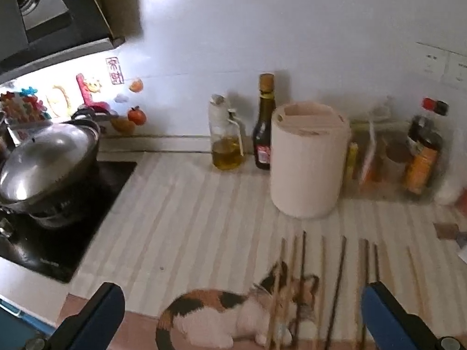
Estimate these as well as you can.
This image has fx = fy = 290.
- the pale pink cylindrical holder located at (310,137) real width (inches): 5.6
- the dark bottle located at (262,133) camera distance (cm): 64.0
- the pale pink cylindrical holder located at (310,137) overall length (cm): 23.8
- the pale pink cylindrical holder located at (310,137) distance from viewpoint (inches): 18.3
